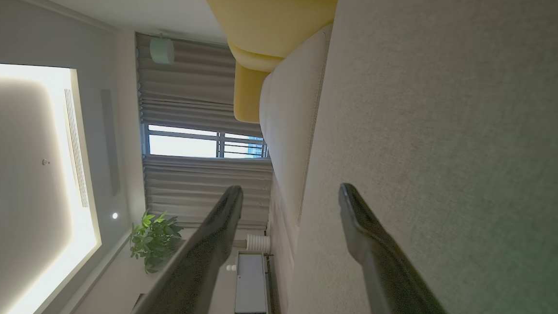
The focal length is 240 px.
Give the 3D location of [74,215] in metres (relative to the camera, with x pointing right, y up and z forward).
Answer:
(-2.343, -0.670, 2.690)

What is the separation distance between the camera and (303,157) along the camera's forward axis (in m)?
0.621

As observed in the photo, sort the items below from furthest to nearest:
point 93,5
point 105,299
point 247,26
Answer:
point 105,299, point 93,5, point 247,26

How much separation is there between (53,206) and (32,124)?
2.766 feet

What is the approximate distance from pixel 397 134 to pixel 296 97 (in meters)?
0.522

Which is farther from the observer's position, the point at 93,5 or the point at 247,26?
the point at 93,5

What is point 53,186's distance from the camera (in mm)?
2391

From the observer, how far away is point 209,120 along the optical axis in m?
3.691

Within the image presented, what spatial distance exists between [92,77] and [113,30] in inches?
29.13

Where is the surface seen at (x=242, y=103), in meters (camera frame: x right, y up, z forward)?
(-0.422, 0.612, 2.808)

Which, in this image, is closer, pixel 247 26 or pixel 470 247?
pixel 470 247

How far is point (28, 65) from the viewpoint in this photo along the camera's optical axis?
6.705 ft

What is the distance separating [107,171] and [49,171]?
99.3cm

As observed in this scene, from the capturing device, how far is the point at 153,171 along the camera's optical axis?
150.62 inches

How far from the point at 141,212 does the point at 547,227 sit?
4602 mm

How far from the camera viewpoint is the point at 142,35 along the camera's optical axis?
331.3cm

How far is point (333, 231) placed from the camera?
260 mm

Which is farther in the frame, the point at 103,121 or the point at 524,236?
the point at 103,121

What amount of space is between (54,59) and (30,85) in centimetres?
38.8

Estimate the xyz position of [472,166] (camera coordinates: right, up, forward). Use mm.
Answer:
(98, -5, 115)

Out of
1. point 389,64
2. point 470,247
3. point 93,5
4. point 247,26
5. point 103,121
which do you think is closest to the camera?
point 470,247

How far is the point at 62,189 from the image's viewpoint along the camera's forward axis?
250.9 centimetres

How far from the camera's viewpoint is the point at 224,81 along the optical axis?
139.91 inches
